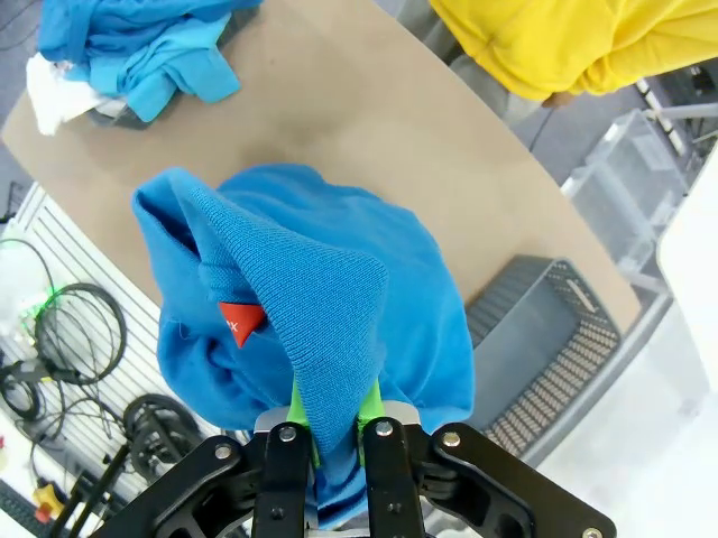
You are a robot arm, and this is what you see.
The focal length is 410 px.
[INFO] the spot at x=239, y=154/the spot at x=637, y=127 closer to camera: the spot at x=239, y=154
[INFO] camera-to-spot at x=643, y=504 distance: 1.14 m
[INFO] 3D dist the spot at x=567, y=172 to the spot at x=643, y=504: 1.42 m
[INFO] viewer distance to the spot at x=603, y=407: 1.68 m
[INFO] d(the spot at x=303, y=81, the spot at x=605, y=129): 1.59 m
